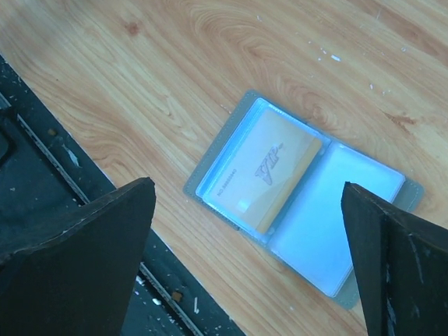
Q1. Relative to the gripper, how far over to the left or right is the black rail at (51, 155)?
A: right by 20 cm
B: left by 20 cm
A1. B

Q2. Where's the card holder at (316, 217) relative to the claw, left or right?
A: left
B: right
A2. B

Q3. Measured only along the gripper's pointing direction, how far away from the fingertips is the card holder at (316, 217)?
A: 10 cm
B: 6 cm
C: 3 cm
D: 17 cm
A3. C

Q4. What forward advance puts the fingertips level with the black rail at (51, 155)?
A: 53 cm
B: 25 cm
C: 12 cm
A4. C

Q5. Along the gripper's pointing direction, would the tan credit card at (272, 166) lie beyond a 3.6 cm advance?
A: No
B: Yes
A5. B

Q6. Lateral offset direction of the tan credit card at (272, 166) relative to the TCP: left or right?
A: right
B: left
A6. A

